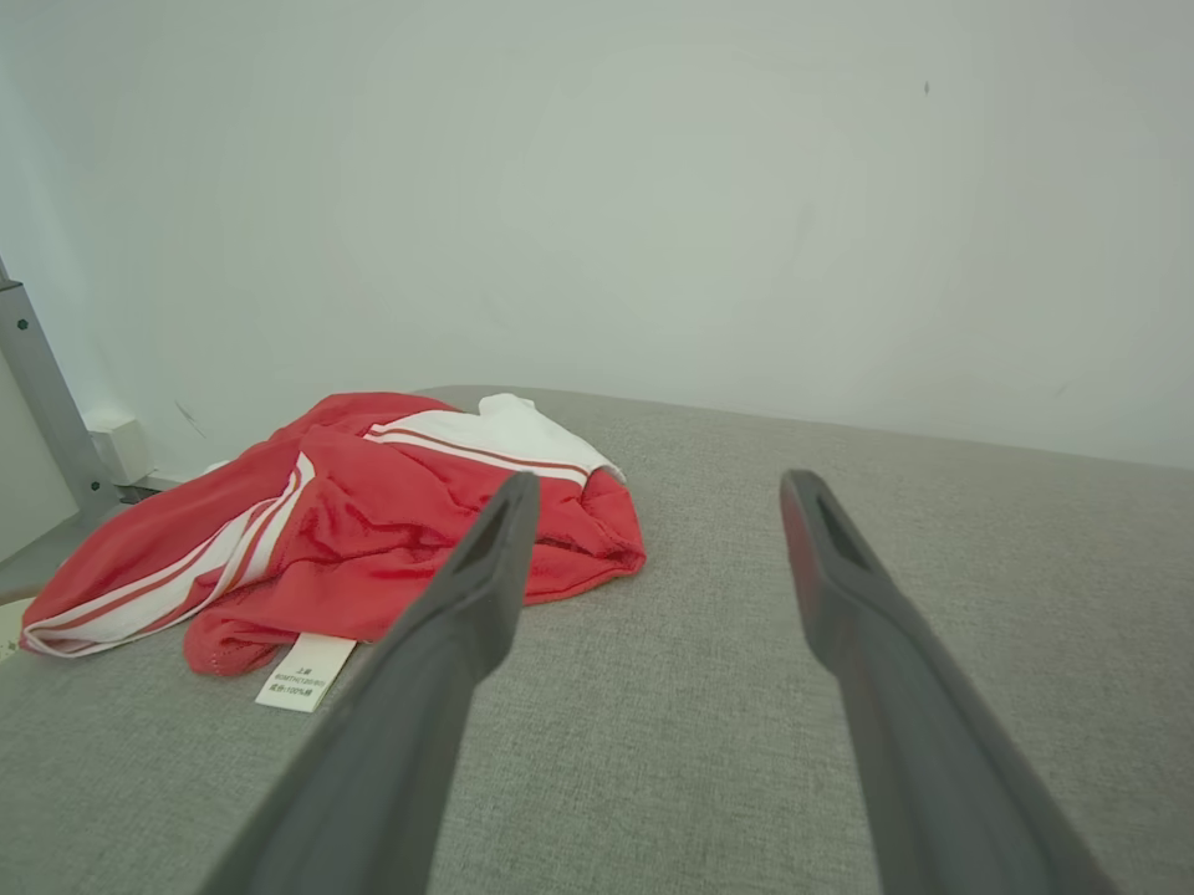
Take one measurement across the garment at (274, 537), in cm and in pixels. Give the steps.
True span ≈ 27.9 cm
Endpoints: (43, 591), (607, 460)
Apparent span = √((607 - 43)² + (591 - 460)²) = 579 px
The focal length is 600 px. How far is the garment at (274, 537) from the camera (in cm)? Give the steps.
Distance = focal length × true span / apparent span = 600 × 27.9 / 579 = 28.9 cm
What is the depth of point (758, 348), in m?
0.604
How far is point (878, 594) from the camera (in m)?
0.080
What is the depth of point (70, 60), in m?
0.596
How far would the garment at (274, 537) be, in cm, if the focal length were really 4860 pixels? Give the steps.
Distance = focal length × true span / apparent span = 4860 × 27.9 / 579 = 234.2 cm
